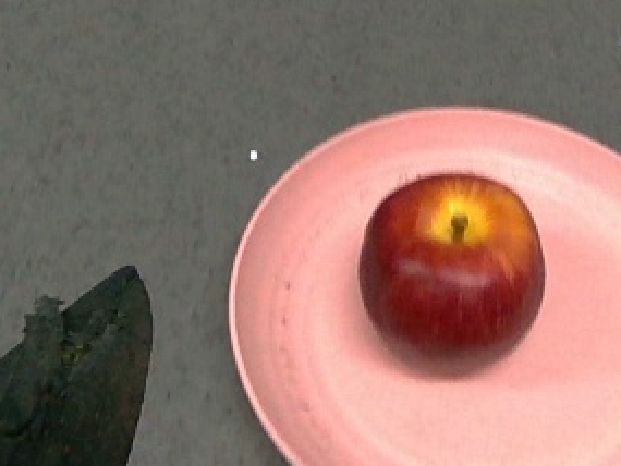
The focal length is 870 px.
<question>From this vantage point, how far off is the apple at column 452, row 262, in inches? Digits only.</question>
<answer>13</answer>
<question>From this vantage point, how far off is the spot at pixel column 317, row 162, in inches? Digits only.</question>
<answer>17</answer>
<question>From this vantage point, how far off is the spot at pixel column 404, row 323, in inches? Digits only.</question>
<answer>13</answer>
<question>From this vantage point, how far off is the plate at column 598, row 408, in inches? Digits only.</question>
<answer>15</answer>
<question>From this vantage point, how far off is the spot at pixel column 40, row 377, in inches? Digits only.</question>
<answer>3</answer>
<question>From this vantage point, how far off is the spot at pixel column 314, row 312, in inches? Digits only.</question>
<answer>16</answer>
